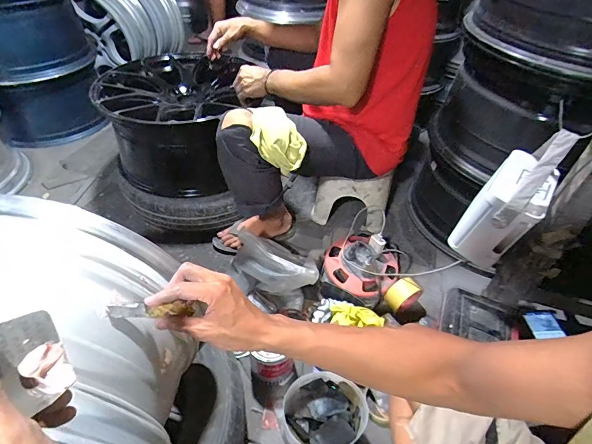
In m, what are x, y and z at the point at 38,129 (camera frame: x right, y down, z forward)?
(-1.019, -0.365, 1.367)

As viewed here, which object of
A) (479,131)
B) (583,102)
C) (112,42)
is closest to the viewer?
(583,102)

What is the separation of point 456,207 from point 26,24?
1.529m

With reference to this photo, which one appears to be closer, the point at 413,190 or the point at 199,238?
the point at 199,238

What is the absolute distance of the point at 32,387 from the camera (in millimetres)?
234

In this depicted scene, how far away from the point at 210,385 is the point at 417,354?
0.414 metres

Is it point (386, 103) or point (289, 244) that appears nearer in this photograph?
point (386, 103)

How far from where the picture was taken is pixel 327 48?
815mm

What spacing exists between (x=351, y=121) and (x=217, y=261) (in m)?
0.560

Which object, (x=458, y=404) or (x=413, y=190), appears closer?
(x=458, y=404)

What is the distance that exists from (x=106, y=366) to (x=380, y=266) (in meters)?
0.725

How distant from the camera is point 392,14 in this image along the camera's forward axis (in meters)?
0.701

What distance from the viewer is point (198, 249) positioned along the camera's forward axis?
1.079m

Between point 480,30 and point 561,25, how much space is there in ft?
0.554

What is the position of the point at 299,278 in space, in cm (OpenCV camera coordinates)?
(0.8, 13.6, 84.1)

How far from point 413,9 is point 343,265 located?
616mm

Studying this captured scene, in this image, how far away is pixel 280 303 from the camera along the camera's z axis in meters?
0.916

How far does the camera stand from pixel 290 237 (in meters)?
1.137

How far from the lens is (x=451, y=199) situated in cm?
101.2

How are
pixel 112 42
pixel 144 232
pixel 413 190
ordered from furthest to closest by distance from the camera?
pixel 112 42 → pixel 413 190 → pixel 144 232

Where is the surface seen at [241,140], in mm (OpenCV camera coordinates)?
(-116, -172, 731)

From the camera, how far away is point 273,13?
50.81 inches

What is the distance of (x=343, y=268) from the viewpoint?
0.944m
